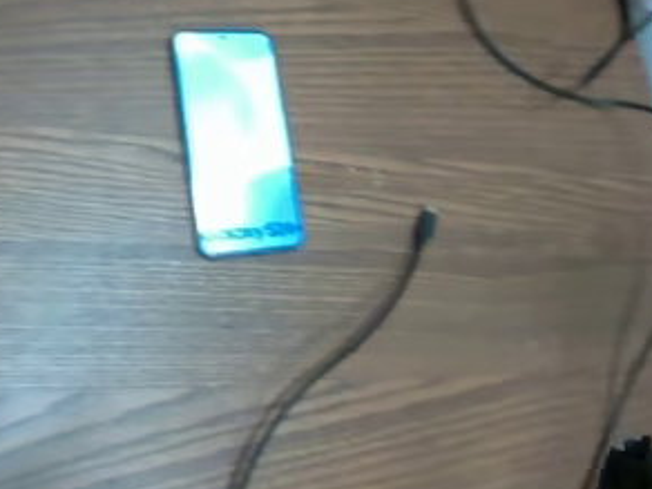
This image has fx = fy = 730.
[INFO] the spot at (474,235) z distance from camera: 57.8 cm
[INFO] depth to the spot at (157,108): 47.5 cm
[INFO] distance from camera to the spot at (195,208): 46.8 cm
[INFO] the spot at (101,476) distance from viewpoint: 41.6 cm
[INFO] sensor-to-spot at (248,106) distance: 49.6 cm
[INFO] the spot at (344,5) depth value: 56.2 cm
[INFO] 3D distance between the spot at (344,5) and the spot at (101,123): 21.9 cm
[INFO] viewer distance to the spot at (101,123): 45.4 cm
